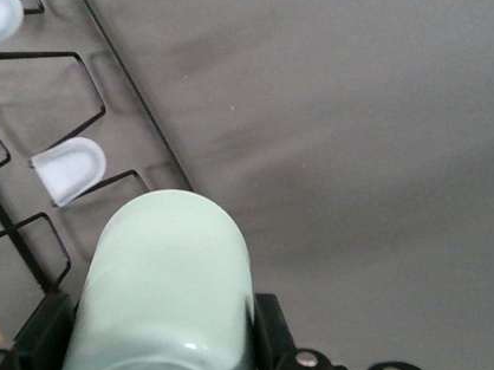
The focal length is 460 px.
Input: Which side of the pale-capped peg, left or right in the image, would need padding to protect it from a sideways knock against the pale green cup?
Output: right
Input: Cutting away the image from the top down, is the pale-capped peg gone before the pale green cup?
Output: yes
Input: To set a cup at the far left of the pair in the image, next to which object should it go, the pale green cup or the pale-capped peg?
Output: the pale-capped peg
